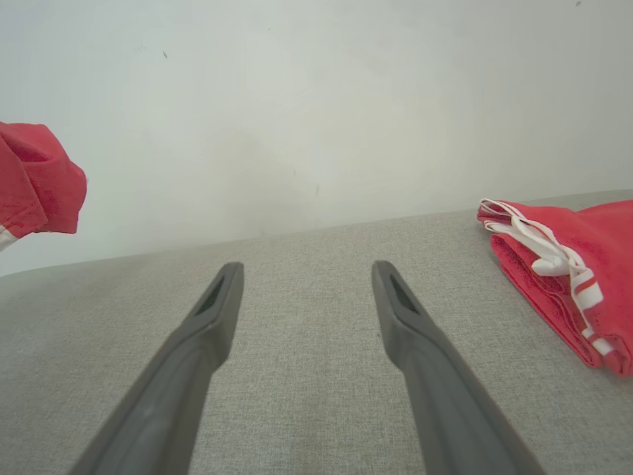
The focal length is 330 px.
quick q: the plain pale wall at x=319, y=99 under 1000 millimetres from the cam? yep
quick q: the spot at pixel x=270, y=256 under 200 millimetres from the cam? nope
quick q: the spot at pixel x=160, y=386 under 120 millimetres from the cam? yep
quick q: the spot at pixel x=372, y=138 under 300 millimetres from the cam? nope
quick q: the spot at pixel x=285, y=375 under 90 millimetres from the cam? nope
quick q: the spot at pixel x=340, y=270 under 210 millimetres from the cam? nope
